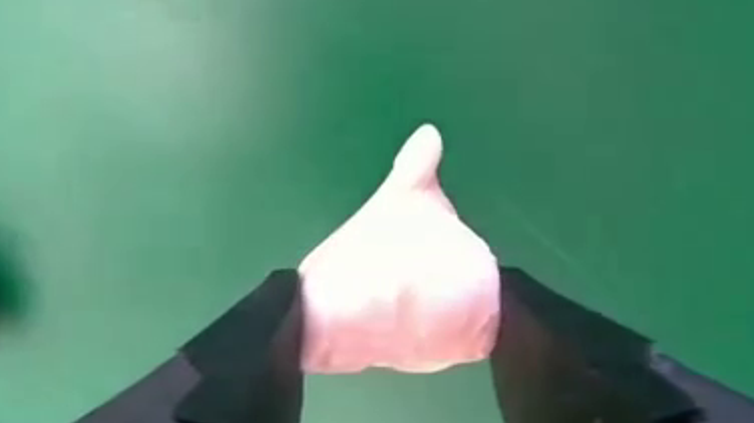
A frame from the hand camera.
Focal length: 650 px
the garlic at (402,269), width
roughly 2.6 cm
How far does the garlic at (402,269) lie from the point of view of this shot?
roughly 9.7 cm
